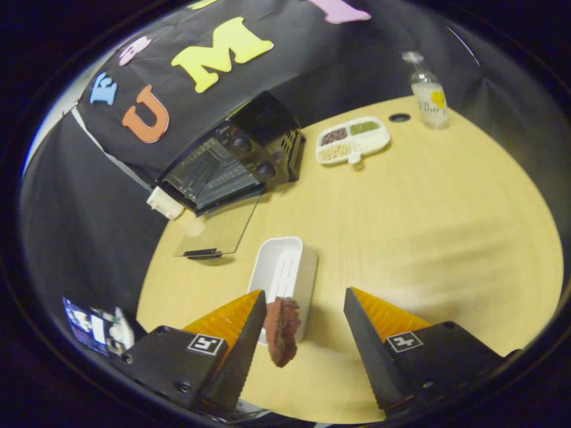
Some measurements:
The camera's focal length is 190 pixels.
Operator: Which object, the white rectangular tray at pixel (284, 267) or the black toaster oven at pixel (229, 163), has more distance to the camera?
Robot: the black toaster oven
Operator: Distance of the wooden table at pixel (443, 237) from the lens?
Robot: 17.0 centimeters
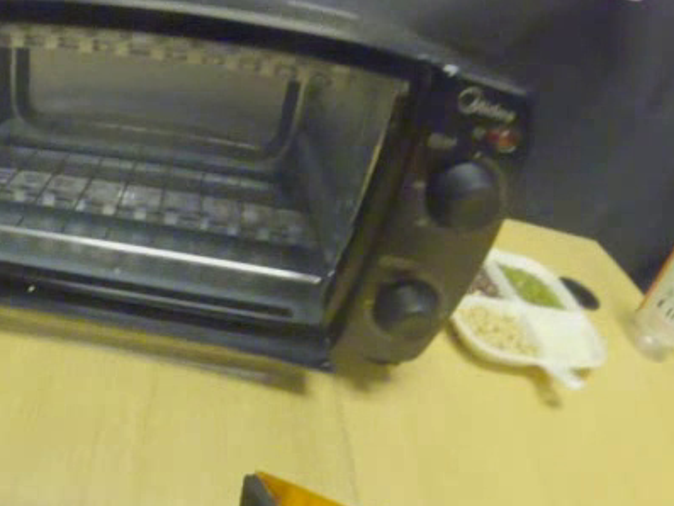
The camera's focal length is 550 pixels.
Operator: Which object, the point at (218, 391) or the point at (80, 170), has more distance to the camera?
Robot: the point at (80, 170)
Operator: Distance of the toaster oven at pixel (177, 167) from the lens?
Robot: 39.2 centimeters
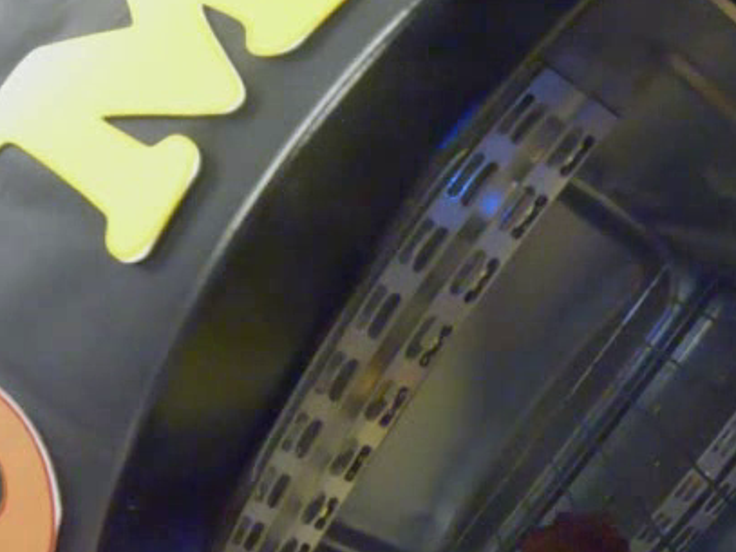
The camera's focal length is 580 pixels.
Operator: Distance of the point at (357, 40) from the lens?
Robot: 45.8 centimeters
